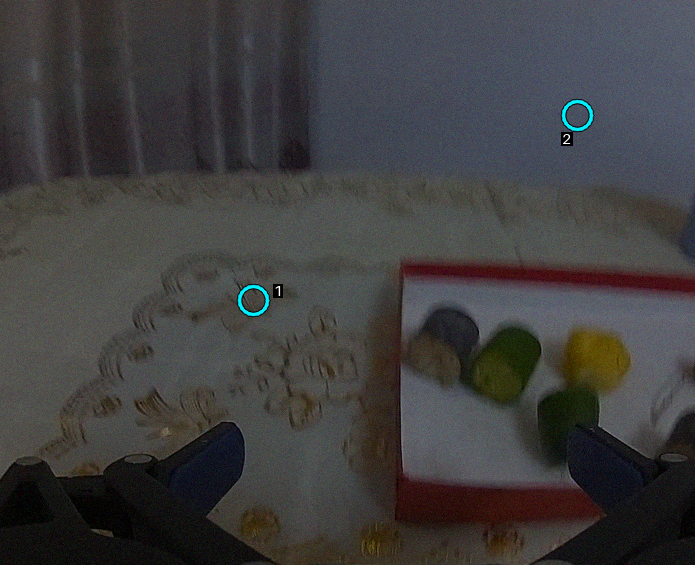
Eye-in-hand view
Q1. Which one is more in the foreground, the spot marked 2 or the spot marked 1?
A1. the spot marked 1

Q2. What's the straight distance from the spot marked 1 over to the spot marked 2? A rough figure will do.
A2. 91cm

